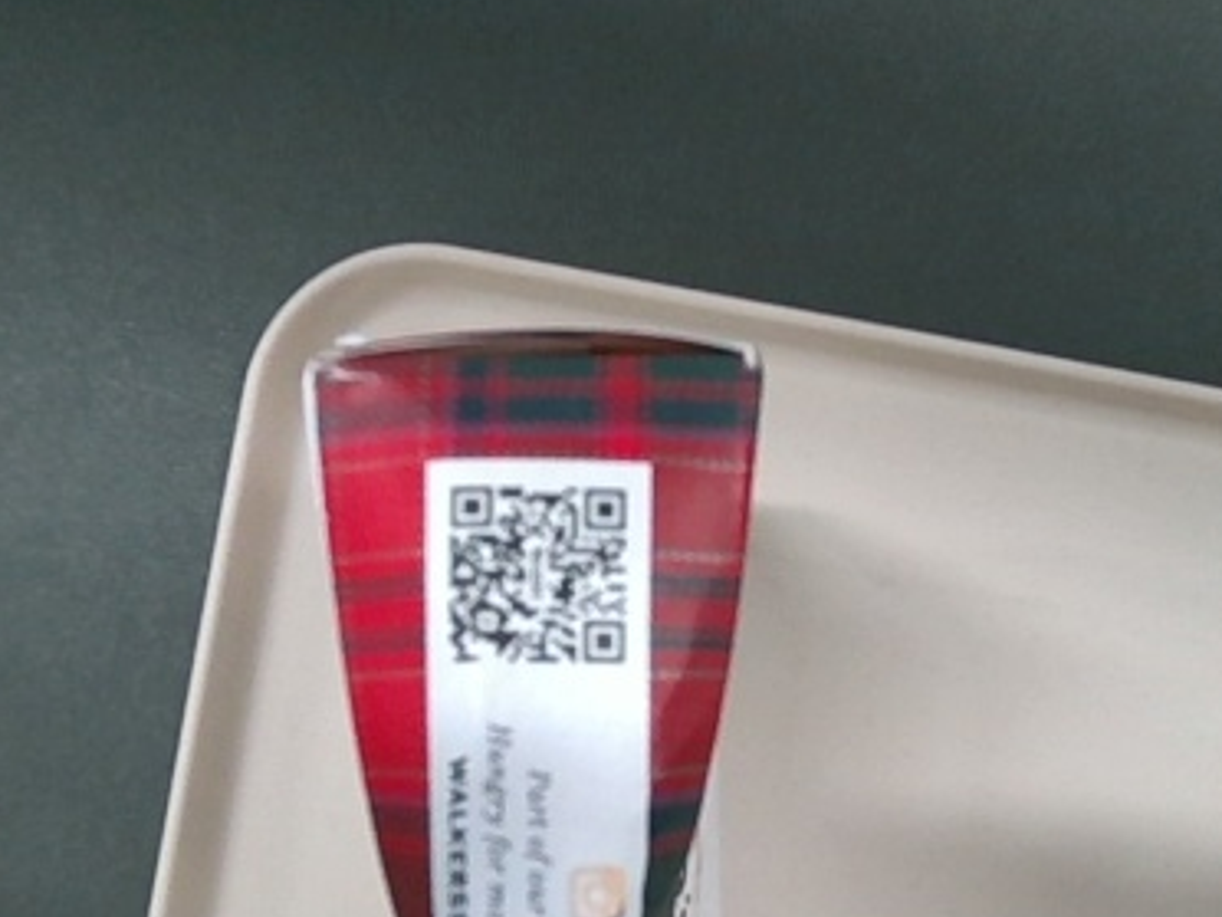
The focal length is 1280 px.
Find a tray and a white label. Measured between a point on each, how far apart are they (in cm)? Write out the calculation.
Tray: pixel (1161, 708), depth ≈ 26.1 cm
White label: pixel (543, 543), depth ≈ 10.3 cm
Gap in the image plane ≈ 11.7 cm
Depth gap = 26.1 − 10.3 = 15.8 cm
Straight-line distance = √(gap in the image plane² + depth gap²) = √(11.7² + 15.8²) = 19.7 cm
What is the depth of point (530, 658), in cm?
10.3
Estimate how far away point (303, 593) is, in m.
0.256
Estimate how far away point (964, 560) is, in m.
0.260
